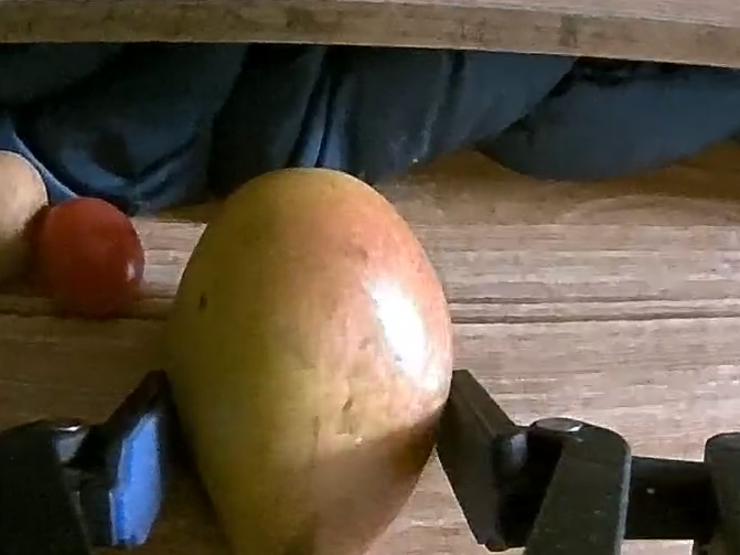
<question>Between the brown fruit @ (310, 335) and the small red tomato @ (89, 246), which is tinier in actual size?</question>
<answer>small red tomato</answer>
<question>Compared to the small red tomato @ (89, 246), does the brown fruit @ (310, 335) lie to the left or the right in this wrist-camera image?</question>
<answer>right</answer>
